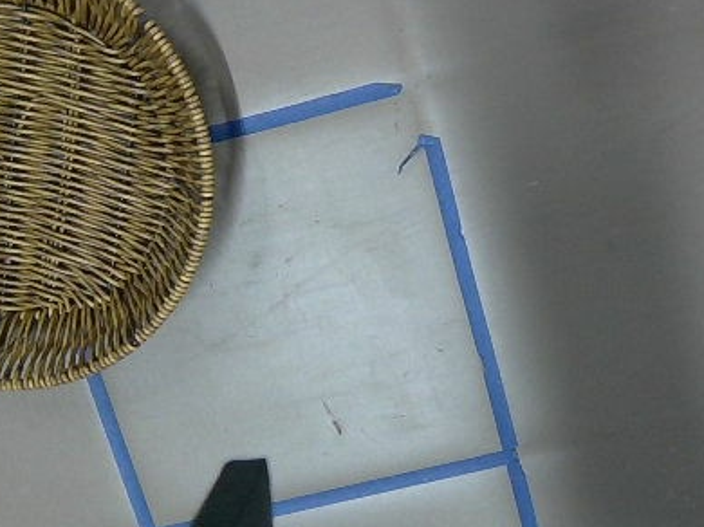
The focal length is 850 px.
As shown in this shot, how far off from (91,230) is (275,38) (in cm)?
15.8

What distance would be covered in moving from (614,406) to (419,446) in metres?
0.12

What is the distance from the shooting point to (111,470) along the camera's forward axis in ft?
1.87

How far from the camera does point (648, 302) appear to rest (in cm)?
49.3

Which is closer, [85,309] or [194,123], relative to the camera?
[194,123]

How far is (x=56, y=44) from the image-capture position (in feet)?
1.59

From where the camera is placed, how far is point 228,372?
539mm

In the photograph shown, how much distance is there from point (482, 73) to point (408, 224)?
0.10m

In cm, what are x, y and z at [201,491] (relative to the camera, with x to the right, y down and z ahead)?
(-9.5, 14.6, 56.6)

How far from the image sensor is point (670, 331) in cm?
49.7

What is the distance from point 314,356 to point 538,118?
0.652 ft

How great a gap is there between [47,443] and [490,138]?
34.0 cm

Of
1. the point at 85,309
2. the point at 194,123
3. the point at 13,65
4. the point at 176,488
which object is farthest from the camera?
the point at 176,488

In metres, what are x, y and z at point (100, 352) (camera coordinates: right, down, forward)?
(-0.144, 0.051, 0.510)

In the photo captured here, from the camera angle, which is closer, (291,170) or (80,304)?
(291,170)

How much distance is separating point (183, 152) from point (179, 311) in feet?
0.34

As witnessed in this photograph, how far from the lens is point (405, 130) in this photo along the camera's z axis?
0.48 m

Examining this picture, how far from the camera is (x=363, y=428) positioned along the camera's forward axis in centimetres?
54.0

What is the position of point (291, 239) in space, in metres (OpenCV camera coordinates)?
(-0.035, -0.015, 0.508)

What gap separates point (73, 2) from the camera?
1.547 feet

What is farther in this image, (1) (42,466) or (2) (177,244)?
(1) (42,466)

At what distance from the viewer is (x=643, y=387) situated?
1.673 ft

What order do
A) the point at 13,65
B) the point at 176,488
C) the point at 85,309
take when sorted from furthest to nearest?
the point at 176,488, the point at 85,309, the point at 13,65
